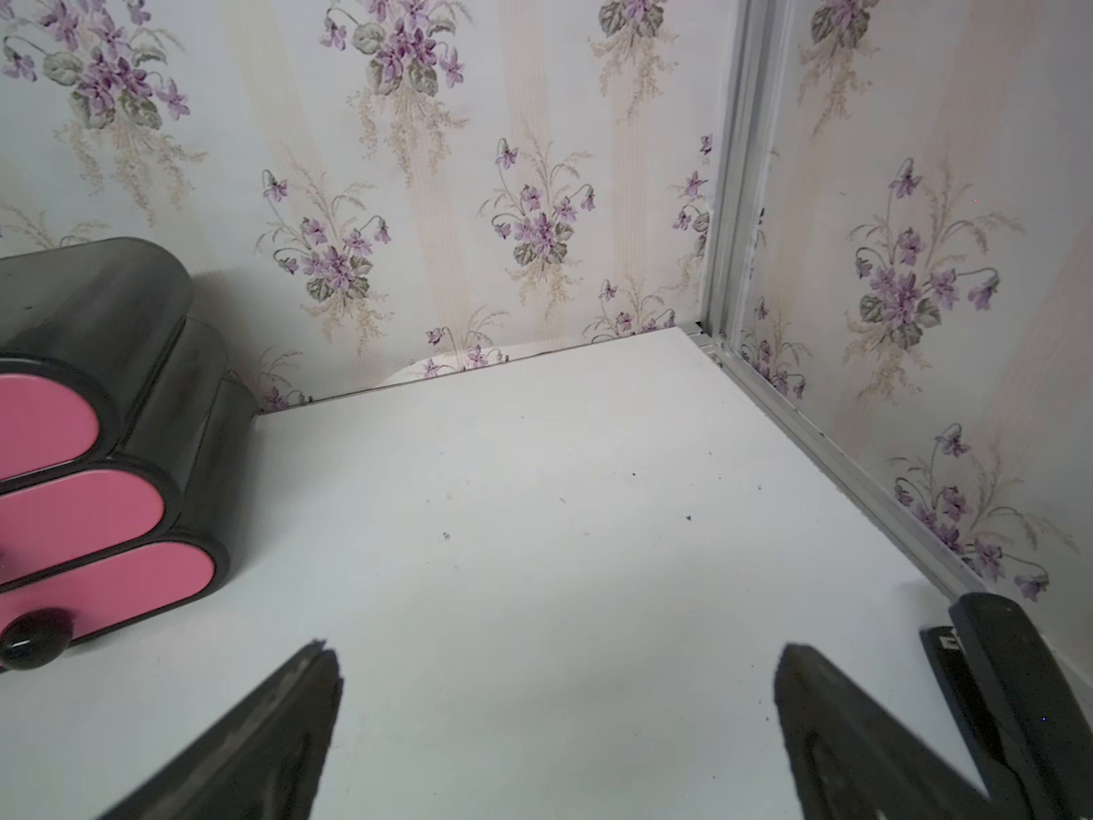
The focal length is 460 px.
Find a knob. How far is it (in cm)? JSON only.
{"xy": [35, 636], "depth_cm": 26.4}
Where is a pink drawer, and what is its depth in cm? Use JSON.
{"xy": [81, 514], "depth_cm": 25.6}
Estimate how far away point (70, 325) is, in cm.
23.3
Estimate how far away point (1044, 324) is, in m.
0.28
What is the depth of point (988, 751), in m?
0.21
